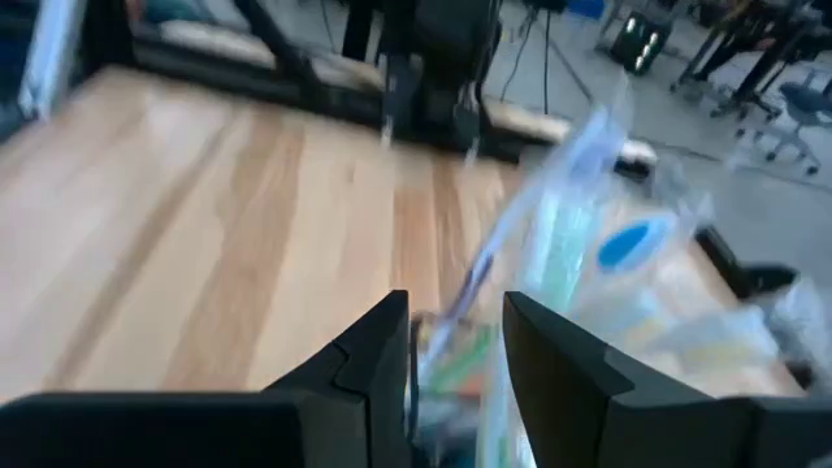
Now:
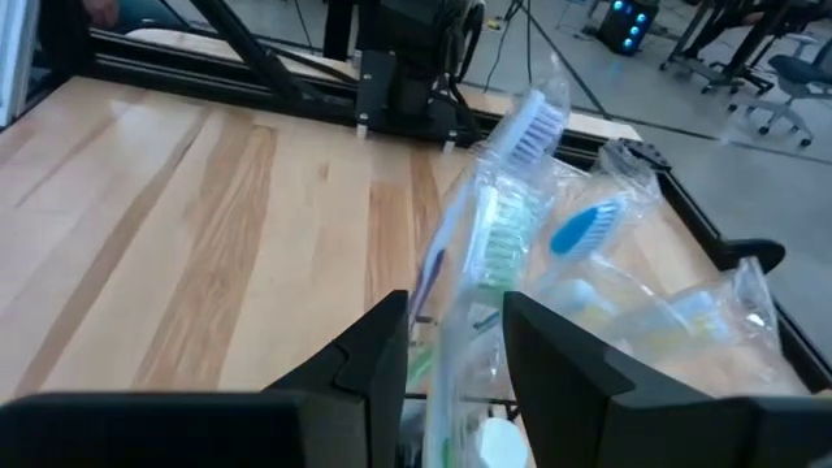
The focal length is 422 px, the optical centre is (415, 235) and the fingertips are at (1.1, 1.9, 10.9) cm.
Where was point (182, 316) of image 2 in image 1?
[214, 308]
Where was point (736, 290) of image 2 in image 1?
[789, 308]
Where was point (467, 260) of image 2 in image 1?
[525, 270]
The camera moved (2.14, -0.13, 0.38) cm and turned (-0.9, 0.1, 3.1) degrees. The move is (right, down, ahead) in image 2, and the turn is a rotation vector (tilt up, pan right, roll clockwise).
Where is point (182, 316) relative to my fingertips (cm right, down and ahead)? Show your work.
In image 1: (214, 308)
Lens distortion: small
With the camera's turn undone = (214, 308) rotated by (0.9, -0.1, -3.1) degrees = (218, 312)
Disparity in x = 218 − 182 = 36 px
Pixels from centre = 218 − 415 = -197 px
Depth = (focal length × move right − pixels from centre × move ahead) / disparity = (422 × 2.14 − (-197) × 0.38) / 36 = (903.08 − (-74.86)) / 36 = 977.94 / 36 = 27.2 cm
Right of the camera ≈ -15.2 cm
Down from the camera ≈ 5.3 cm
From the fingertips = (right, down, depth) − fingertips = (-15.2, 5.3, 27.2) − (1.1, 1.9, 10.9) = (-16.3, 3.4, 16.3) cm
Would the fingertips close on that exact spot? no
